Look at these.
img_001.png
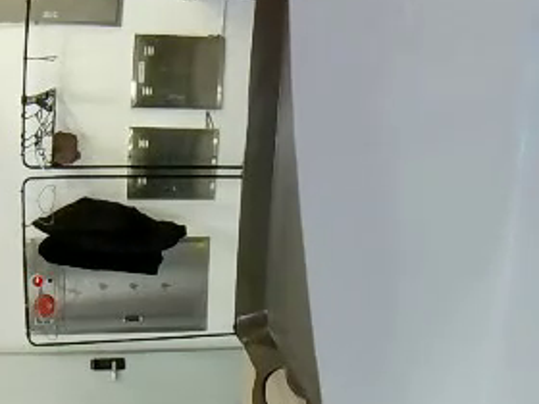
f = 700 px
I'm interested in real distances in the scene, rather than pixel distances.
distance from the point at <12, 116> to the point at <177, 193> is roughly 3ft
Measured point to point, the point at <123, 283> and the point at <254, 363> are 12ft apart.
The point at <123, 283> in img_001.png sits 13ft from the camera.
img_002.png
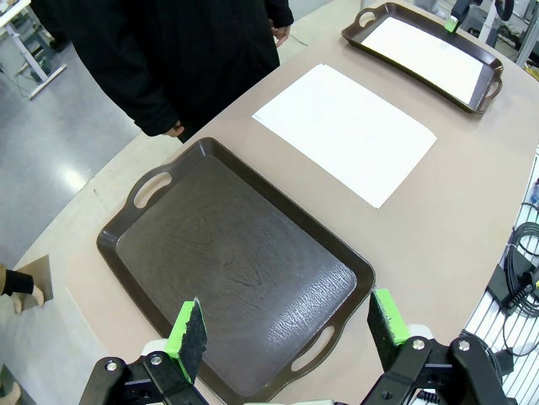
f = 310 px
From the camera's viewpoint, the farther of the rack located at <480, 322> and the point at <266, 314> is the rack located at <480, 322>.
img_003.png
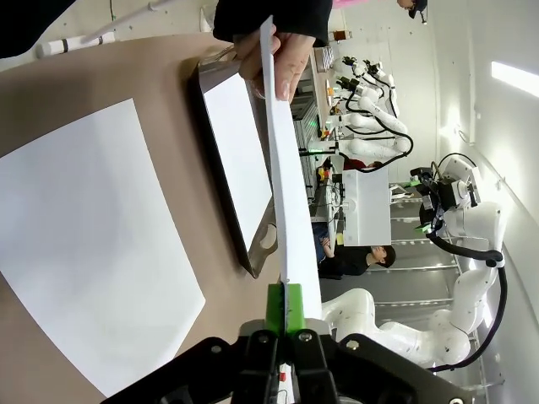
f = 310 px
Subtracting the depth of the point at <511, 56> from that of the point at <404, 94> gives 8ft.
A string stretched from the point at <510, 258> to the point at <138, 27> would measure 12ft.
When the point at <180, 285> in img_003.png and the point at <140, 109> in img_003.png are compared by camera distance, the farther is the point at <180, 285> in img_003.png.
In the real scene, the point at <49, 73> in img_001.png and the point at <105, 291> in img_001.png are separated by 4ft, point to point.
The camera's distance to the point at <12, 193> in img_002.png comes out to 6ft.
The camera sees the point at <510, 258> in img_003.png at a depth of 8ft.
